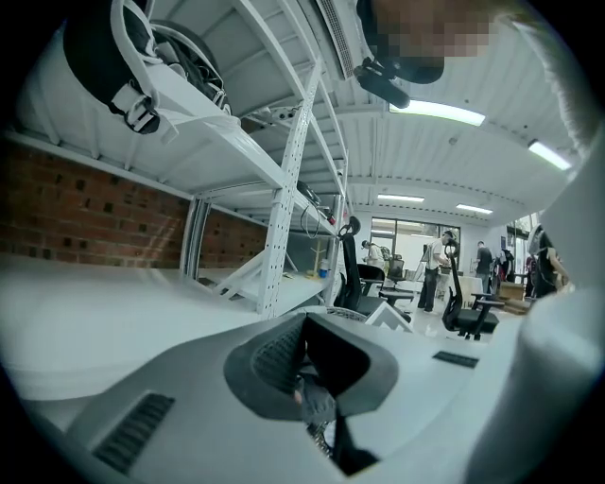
Operator: Can you tell how far point <406, 287> is from the camera?
Robot: 155.9 inches
Operator: Estimate how far from the lens point <429, 302> is.
Robot: 80.9 inches
Operator: Between point <180, 194> and point <184, 321>, which is at greater depth?
Robot: Point <180, 194>
Operator: Distance of point <184, 321> relative to point <180, 194>?
Robot: 25.1 inches
Operator: Point <432, 229> — depth?
Robot: 152.0 inches
